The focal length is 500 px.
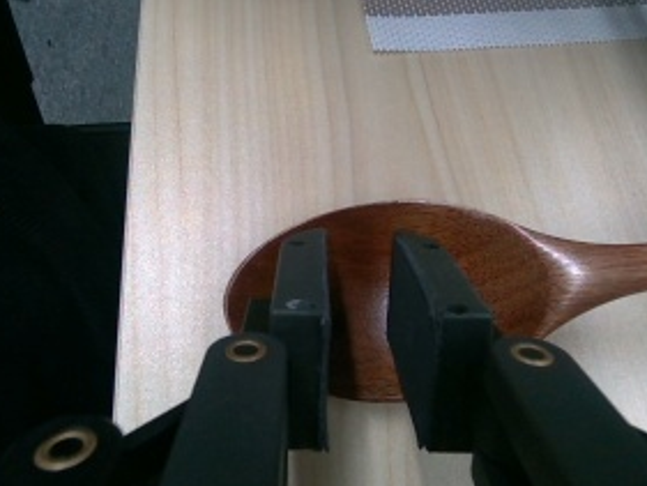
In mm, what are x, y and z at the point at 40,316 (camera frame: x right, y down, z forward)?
(-106, 28, 184)

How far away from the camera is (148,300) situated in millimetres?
115

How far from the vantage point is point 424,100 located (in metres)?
0.144

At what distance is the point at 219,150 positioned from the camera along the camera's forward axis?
13.3cm

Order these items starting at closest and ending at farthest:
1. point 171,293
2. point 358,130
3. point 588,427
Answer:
point 588,427 → point 171,293 → point 358,130

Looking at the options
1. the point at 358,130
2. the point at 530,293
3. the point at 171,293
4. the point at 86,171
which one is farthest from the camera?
the point at 86,171

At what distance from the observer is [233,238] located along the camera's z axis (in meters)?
0.123

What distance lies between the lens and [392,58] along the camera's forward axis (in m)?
0.149

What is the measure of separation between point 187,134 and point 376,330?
76 mm

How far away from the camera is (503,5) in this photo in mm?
161

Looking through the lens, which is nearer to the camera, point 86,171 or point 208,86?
point 208,86

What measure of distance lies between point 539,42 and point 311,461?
0.138 metres

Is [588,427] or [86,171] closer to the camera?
[588,427]

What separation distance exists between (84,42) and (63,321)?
96.2 cm

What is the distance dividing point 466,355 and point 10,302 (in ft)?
0.575

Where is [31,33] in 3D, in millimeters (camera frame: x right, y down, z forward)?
(-582, -417, 964)

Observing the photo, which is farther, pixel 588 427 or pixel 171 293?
pixel 171 293

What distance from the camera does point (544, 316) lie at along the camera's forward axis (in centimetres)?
9.2

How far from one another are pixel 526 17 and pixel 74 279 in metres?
0.188

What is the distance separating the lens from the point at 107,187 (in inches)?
9.11

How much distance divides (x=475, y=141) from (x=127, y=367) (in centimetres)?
10.6

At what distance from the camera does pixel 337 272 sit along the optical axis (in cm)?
9.8

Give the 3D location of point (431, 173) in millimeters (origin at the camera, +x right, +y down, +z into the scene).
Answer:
(29, -18, 134)
